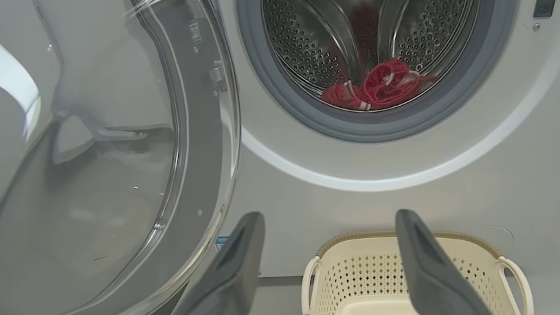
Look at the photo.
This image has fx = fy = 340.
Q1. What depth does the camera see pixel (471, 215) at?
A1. Approx. 44.7 cm.

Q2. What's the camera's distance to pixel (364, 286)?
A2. Approx. 52.1 cm.

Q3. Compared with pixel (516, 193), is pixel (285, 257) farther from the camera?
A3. Yes.

